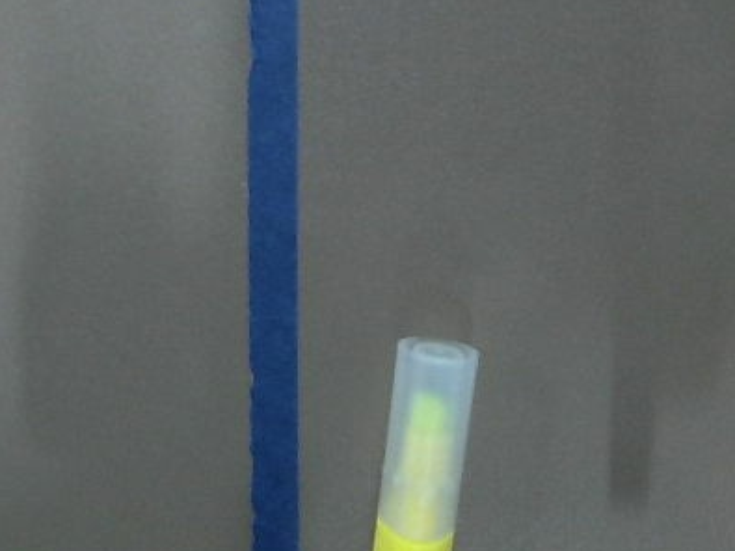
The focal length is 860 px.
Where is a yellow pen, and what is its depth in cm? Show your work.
Location: (432, 371)
Opposite edges: (382, 485), (458, 495)
Apparent span = sqrt((458 - 382)^2 + (495 - 485)^2) = 77 px
Physical span ≈ 1.5 cm
Depth = focal length * physical span / apparent span = 860 * 1.5 / 77 = 16.8 cm
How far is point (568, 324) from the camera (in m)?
0.174
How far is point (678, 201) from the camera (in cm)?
17.1
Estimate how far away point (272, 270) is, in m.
0.176
